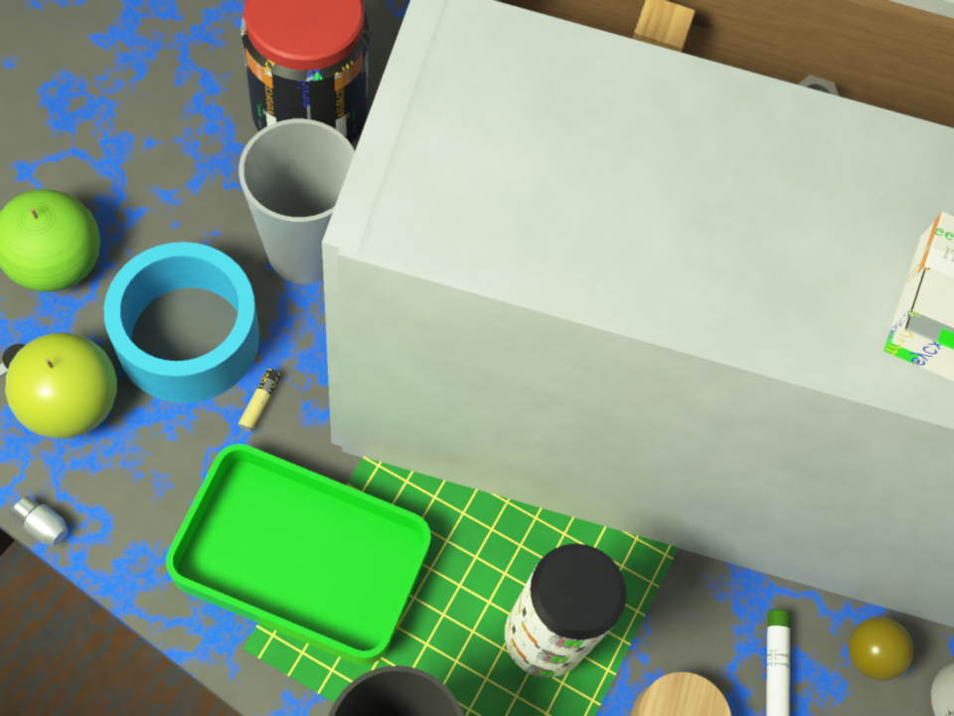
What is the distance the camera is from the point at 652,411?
0.652 m

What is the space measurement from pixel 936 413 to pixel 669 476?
0.182m

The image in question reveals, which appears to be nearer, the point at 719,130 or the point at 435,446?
the point at 719,130

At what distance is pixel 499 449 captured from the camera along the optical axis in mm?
763

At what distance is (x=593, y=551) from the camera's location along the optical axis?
694 mm

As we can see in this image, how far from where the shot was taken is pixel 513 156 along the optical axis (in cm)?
61.6

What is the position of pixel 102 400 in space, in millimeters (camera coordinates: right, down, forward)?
(-237, 27, 800)

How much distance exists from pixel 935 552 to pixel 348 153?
0.432 meters

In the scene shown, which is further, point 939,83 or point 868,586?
point 868,586

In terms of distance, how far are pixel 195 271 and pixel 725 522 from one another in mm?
388

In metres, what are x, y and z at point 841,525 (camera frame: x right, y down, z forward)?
(0.209, 0.096, 0.725)

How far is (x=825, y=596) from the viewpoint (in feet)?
2.744

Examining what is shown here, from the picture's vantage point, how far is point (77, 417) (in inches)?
31.12

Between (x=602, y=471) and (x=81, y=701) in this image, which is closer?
(x=602, y=471)

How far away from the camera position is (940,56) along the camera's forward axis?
733 millimetres

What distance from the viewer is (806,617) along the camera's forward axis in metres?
0.830

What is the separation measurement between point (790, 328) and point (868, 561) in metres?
0.239

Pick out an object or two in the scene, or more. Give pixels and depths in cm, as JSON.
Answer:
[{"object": "plug", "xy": [40, 521], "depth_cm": 78.9}, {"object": "cup", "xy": [295, 187], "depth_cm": 87.3}]
